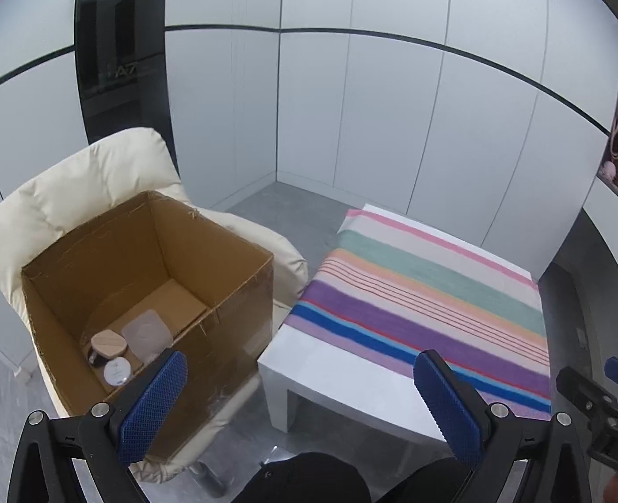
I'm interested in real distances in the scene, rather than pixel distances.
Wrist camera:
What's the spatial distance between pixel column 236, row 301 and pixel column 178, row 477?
27.4in.

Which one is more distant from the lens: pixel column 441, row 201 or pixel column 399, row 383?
Pixel column 441, row 201.

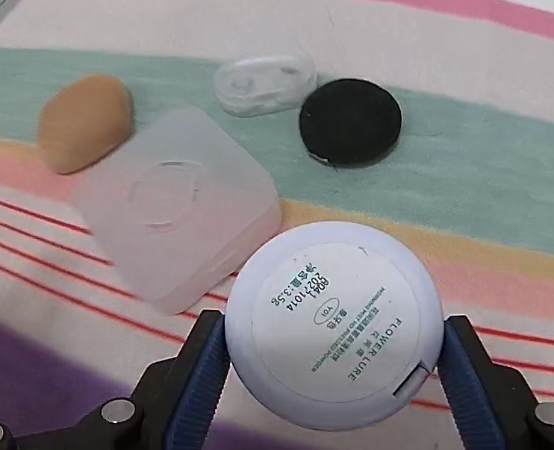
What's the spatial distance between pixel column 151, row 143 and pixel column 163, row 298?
3.0in.

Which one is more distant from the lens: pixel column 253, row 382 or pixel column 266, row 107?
Pixel column 266, row 107.

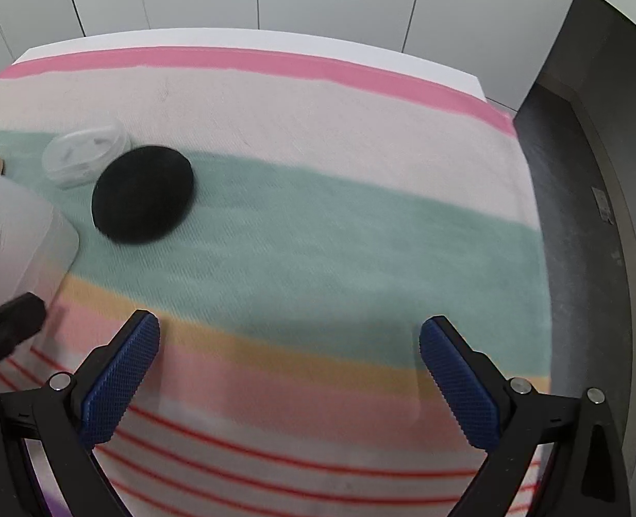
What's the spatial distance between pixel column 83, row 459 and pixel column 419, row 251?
5.7in.

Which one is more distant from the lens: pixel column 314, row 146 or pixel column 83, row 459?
Pixel column 314, row 146.

